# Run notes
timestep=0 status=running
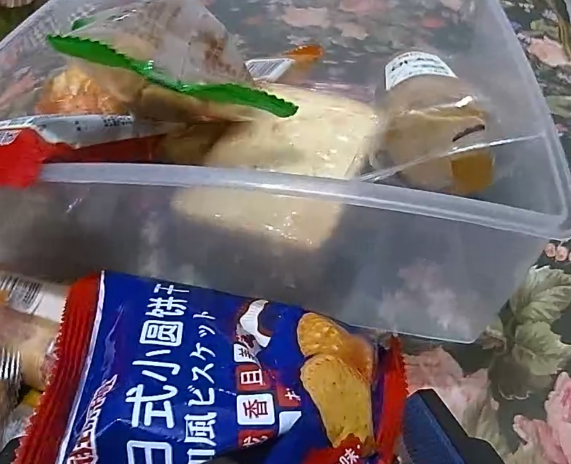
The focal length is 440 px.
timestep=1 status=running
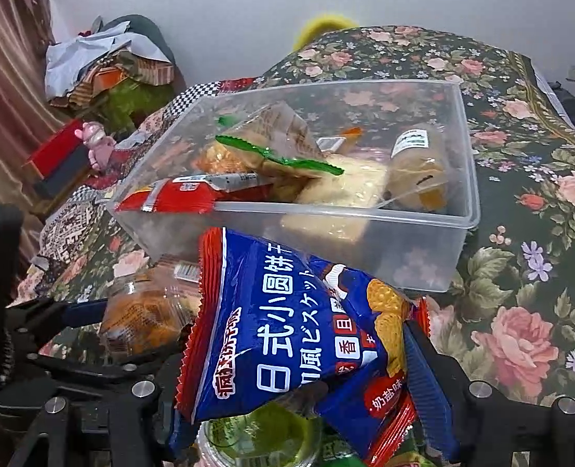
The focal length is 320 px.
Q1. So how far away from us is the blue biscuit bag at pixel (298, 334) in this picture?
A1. 8.5cm

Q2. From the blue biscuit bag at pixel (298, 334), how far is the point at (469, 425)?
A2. 5.2cm

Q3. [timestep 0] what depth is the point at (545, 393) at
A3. 12.6cm

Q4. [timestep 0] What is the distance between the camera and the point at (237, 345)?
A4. 9.6cm

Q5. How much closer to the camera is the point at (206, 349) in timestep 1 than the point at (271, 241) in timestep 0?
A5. 3.7cm

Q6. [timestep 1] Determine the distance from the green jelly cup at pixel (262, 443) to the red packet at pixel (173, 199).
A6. 15.0cm

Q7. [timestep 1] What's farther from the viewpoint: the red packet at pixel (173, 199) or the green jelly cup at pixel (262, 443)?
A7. the red packet

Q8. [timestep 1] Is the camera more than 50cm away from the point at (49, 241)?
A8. yes

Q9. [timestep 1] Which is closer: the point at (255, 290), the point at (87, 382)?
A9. the point at (255, 290)

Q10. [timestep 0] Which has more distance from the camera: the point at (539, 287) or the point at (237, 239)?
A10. the point at (539, 287)

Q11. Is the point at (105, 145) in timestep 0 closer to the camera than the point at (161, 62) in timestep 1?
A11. yes

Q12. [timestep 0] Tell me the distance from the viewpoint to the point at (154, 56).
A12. 13.0cm

